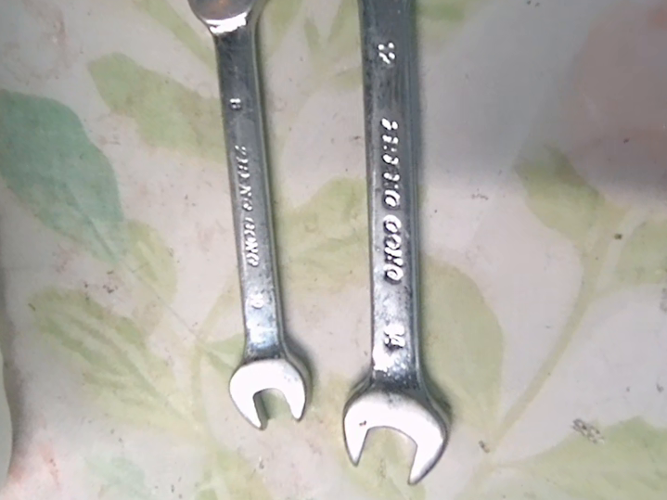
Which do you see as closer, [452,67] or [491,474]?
[452,67]

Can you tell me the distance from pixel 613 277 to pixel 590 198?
21 millimetres

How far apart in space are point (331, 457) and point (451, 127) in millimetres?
98

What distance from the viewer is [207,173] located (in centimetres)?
17.6

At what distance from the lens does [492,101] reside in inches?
6.11

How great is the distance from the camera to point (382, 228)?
0.548ft

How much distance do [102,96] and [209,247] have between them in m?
0.05

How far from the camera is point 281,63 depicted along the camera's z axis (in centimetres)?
16.5

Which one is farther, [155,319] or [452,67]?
[155,319]

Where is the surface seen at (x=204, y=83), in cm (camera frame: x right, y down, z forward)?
(-3.4, -4.2, 17.0)

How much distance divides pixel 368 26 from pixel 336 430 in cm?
10.8

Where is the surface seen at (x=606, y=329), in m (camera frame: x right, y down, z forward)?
(0.074, 0.020, 0.163)

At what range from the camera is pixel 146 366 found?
196mm

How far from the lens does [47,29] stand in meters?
0.18

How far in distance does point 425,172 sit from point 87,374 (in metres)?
0.12

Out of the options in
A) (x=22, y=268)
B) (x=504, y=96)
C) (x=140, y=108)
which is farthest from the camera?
(x=22, y=268)

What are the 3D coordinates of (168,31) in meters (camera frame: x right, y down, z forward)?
(-0.043, -0.055, 0.169)

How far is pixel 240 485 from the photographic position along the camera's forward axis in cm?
20.0

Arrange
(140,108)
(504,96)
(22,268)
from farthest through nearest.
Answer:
(22,268) → (140,108) → (504,96)

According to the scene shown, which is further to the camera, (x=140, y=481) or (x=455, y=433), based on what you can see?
(x=140, y=481)

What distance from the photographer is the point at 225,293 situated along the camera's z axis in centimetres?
18.4

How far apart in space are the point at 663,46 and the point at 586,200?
3.9cm

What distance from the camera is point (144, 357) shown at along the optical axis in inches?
7.69
